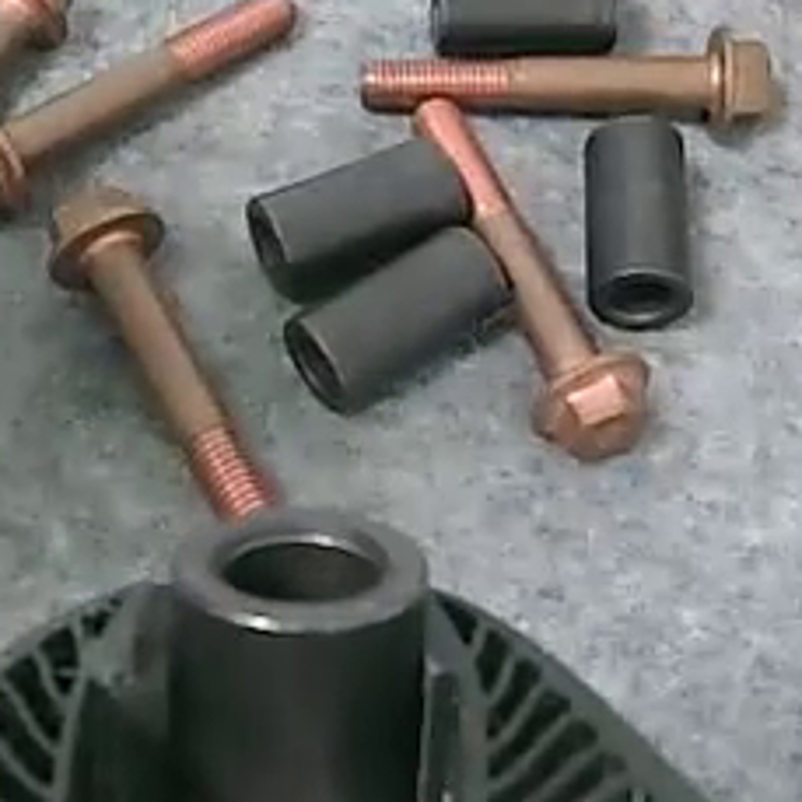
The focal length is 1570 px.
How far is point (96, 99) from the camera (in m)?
0.279
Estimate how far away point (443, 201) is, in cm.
27.0
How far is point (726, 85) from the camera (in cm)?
28.5
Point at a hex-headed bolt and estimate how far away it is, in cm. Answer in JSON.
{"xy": [110, 236], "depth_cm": 26.2}
